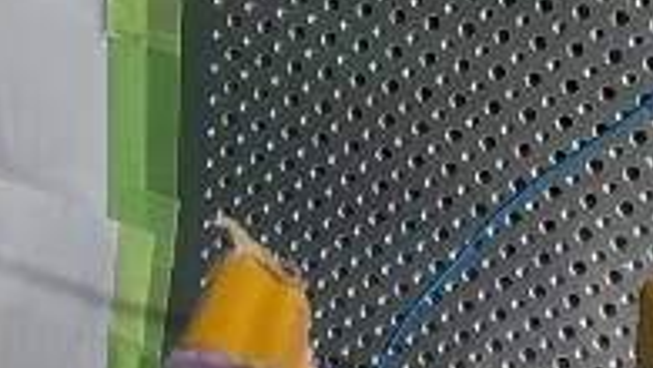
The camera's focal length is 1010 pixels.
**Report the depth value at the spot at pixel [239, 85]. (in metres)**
0.601 metres

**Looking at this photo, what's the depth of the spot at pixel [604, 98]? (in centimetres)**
51.0 centimetres

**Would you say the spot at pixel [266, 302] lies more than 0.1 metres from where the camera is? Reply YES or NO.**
YES

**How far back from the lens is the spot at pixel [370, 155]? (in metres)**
0.578 metres

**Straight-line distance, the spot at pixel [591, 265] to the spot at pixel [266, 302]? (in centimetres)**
44.2 centimetres

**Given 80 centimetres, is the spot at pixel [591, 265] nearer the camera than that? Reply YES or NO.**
YES

